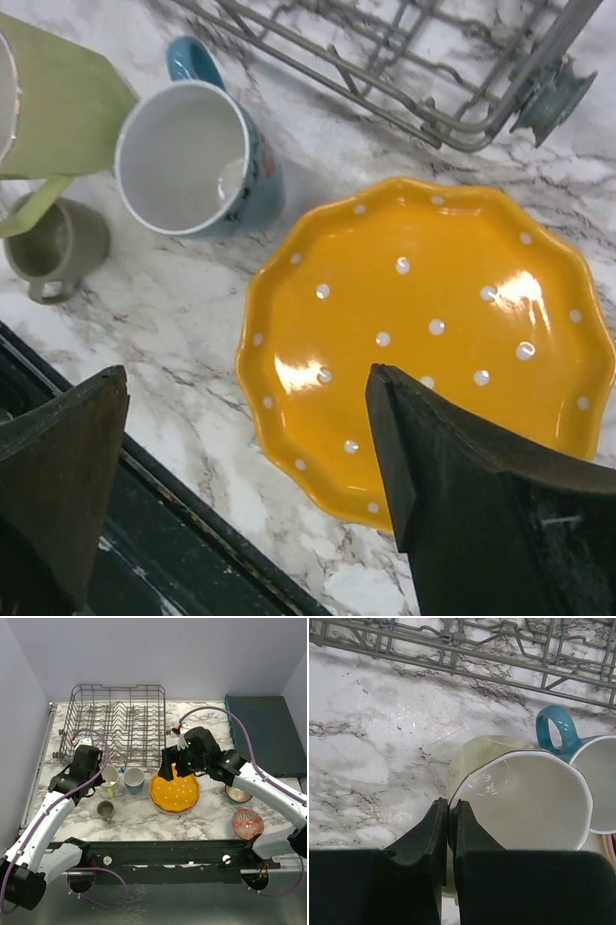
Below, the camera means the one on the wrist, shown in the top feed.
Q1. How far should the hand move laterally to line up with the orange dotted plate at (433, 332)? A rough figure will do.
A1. 10 centimetres to the right.

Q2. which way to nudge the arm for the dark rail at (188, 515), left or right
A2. Left.

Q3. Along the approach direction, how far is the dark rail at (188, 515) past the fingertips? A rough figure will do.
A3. Approximately 5 centimetres.

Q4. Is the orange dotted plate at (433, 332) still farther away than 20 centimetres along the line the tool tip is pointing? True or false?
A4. False.

